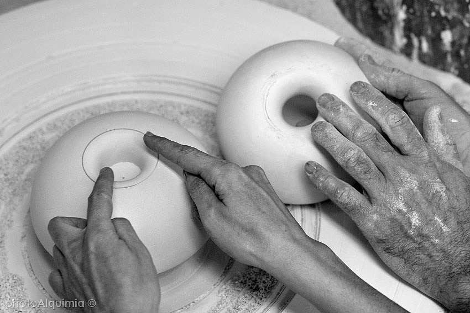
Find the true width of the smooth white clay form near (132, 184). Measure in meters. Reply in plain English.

To fit around the smooth white clay form near (132, 184), the fingers should spread 0.190 m.

